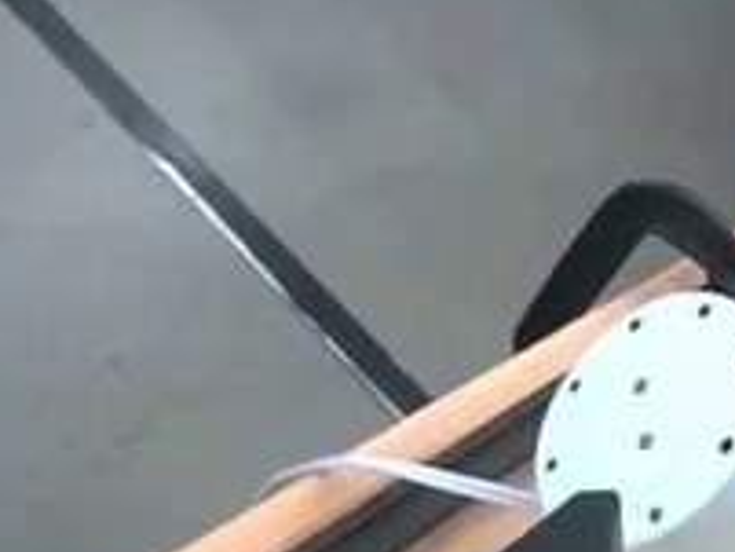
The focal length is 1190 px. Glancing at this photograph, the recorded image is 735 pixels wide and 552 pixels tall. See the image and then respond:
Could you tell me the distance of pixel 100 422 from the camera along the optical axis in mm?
1585

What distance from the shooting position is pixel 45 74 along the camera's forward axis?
6.672ft

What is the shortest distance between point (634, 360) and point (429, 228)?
174.3 cm

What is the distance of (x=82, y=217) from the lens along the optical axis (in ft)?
6.014

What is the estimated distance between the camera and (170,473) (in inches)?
61.63

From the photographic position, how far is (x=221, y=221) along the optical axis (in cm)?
193.1

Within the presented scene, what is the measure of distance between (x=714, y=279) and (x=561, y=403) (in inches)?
12.10

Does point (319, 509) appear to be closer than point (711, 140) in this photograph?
Yes

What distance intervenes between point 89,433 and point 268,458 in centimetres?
21.8

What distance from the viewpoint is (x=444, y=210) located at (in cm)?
218.2

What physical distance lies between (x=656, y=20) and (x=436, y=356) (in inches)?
66.44

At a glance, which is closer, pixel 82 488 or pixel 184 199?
pixel 82 488

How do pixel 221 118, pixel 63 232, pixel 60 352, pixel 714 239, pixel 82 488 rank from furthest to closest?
1. pixel 221 118
2. pixel 63 232
3. pixel 60 352
4. pixel 82 488
5. pixel 714 239

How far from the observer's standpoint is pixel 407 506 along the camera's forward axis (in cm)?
47.3

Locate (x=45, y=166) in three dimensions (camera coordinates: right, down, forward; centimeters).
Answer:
(-44.1, -15.5, 188.0)

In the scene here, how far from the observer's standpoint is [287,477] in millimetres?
481

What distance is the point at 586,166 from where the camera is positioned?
2487 millimetres

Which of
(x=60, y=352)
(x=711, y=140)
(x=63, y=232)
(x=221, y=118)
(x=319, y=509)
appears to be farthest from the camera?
(x=711, y=140)

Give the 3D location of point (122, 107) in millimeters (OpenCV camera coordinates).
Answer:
(-365, -262, 2036)

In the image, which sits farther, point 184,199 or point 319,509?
point 184,199

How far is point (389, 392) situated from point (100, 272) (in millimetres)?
426

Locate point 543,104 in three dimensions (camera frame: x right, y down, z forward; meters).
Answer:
(0.387, -0.377, 2.608)

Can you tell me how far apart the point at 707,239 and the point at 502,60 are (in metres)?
2.073
